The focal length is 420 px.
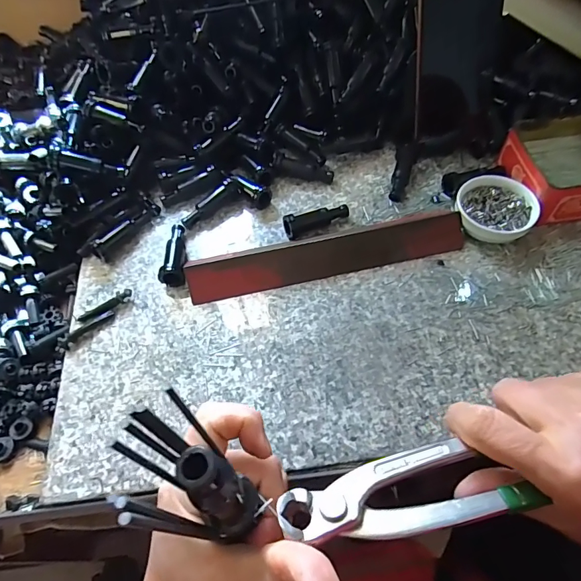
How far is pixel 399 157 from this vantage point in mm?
458

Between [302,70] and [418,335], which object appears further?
[302,70]

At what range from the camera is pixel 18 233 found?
0.412m

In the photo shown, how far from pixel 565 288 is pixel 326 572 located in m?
0.339

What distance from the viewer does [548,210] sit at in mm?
389

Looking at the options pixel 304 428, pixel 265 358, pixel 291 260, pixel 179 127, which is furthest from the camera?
pixel 179 127

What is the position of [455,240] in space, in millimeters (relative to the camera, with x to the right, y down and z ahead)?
(161, -49, 408)

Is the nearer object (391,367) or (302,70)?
(391,367)

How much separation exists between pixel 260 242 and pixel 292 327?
0.332 feet

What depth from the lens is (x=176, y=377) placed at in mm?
348

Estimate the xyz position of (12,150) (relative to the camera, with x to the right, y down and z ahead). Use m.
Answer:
(-0.288, -0.145, 0.435)

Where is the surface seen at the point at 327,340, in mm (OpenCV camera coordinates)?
(32, 43, 360)

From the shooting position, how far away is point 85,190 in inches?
16.91

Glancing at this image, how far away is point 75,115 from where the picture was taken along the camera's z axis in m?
0.438

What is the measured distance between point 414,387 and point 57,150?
38.3 centimetres

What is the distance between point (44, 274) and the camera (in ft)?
1.352

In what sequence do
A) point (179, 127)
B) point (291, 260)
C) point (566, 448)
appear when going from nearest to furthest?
point (566, 448) < point (291, 260) < point (179, 127)

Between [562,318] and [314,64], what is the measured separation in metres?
0.384

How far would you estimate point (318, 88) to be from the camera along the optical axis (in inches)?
18.59

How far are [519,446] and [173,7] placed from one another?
540 millimetres

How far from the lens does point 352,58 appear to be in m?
0.467

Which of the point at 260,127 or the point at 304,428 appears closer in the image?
the point at 304,428

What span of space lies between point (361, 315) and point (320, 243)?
0.080 m
